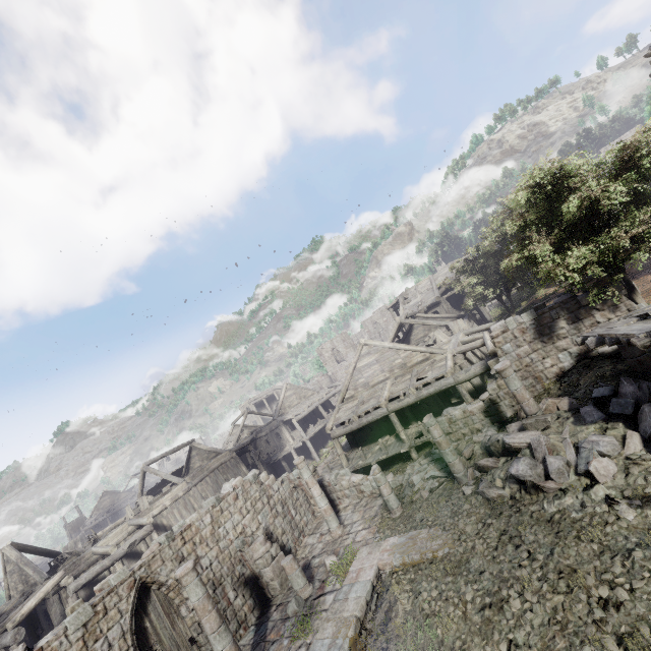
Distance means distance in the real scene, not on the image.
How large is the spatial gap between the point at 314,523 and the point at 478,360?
14303 mm

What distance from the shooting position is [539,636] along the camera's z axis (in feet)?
22.0

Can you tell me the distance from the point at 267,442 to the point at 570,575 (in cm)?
3438

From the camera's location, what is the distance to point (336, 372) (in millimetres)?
54906

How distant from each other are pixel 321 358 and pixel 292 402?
55.8ft

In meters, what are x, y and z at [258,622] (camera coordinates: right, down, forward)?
(-2.60, 11.59, 12.72)

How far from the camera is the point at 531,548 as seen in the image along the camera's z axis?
328 inches

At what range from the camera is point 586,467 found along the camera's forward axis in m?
8.62

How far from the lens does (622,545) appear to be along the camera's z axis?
22.8ft

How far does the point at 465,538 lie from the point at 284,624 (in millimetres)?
7284

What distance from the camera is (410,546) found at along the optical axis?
11.3 meters

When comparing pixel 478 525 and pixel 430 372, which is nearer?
pixel 478 525

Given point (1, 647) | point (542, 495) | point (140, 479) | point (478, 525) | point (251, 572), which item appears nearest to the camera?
point (542, 495)

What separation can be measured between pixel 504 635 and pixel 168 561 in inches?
430

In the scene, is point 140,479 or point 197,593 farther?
point 140,479

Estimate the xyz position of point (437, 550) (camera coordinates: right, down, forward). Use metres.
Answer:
(3.60, 7.21, 10.42)

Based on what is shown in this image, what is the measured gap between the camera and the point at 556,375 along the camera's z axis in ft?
43.8

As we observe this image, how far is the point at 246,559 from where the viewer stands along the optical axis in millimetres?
13953

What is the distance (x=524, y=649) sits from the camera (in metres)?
6.69

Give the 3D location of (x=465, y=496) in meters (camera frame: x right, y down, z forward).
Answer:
(5.13, 6.29, 11.94)

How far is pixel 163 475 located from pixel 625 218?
3340cm

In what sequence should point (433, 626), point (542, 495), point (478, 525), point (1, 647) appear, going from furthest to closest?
point (1, 647) → point (478, 525) → point (542, 495) → point (433, 626)

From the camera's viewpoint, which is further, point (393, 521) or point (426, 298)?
point (426, 298)
